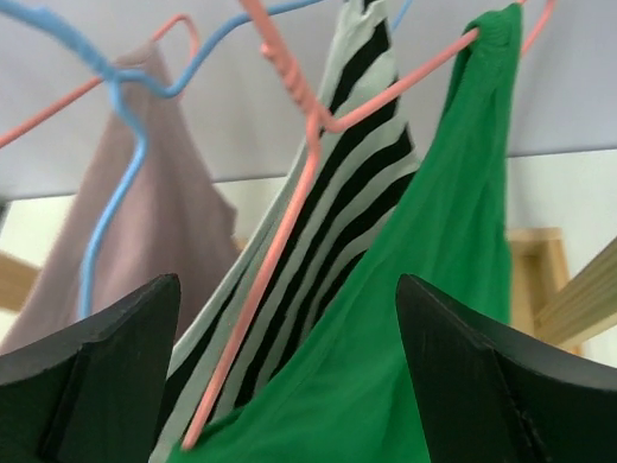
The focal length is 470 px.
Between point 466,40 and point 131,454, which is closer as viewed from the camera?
point 131,454

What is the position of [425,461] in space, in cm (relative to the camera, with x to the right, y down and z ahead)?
(11.4, 22.5, 46.0)

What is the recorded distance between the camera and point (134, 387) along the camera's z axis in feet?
0.356

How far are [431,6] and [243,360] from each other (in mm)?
366

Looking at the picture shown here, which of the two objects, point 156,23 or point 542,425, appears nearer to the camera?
point 542,425

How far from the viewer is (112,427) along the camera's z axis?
95mm

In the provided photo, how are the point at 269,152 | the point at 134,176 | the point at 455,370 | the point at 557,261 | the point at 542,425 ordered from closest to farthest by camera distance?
the point at 542,425 → the point at 455,370 → the point at 134,176 → the point at 557,261 → the point at 269,152

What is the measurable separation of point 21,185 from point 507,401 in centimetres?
87.1

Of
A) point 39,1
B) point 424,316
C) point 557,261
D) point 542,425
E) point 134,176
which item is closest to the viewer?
point 542,425

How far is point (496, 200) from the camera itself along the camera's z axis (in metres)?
0.301

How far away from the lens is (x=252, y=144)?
64.4cm

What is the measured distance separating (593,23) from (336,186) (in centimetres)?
36.5

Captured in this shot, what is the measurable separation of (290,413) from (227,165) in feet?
1.763

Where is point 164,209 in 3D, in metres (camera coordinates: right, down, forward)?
(-0.095, -0.014, 0.301)

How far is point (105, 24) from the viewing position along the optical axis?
458 mm

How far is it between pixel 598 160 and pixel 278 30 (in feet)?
1.503

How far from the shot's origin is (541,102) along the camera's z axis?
553 mm

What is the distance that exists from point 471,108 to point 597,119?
460 millimetres

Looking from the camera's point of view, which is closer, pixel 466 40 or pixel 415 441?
pixel 466 40

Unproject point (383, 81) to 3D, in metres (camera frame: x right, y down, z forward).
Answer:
(0.046, -0.092, 0.286)

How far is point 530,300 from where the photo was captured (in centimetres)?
55.8

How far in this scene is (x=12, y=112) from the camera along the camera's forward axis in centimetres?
58.8

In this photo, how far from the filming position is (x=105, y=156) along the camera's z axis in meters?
0.267
